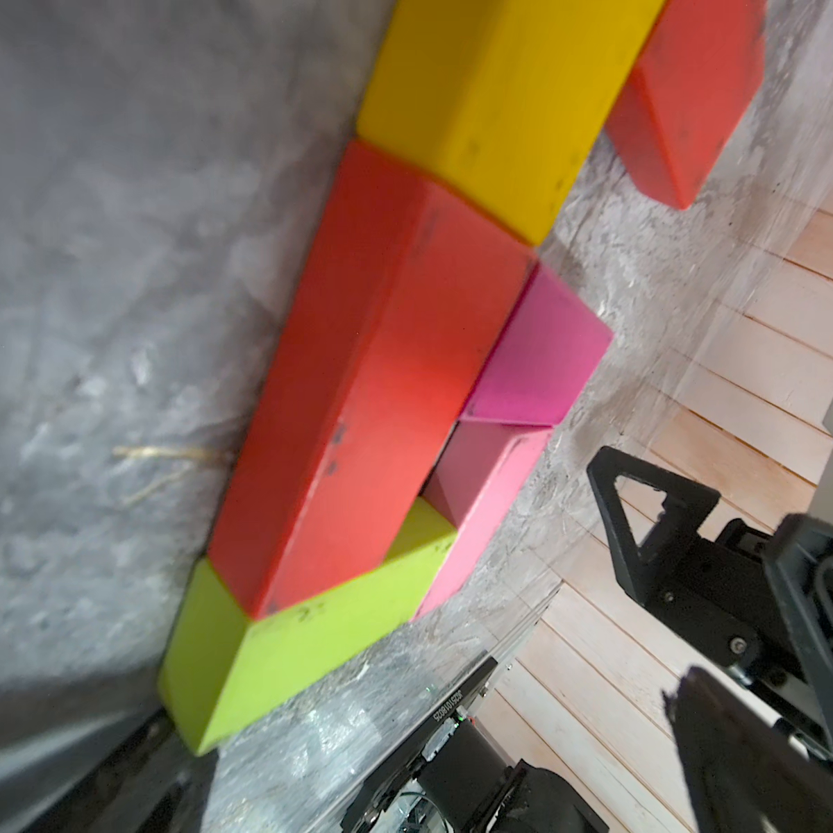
In the wrist camera frame, the gripper points at the lime green block by going up.
Horizontally, the lime green block is offset from the gripper to the left.
The distance from the camera to the lime green block is 3in.
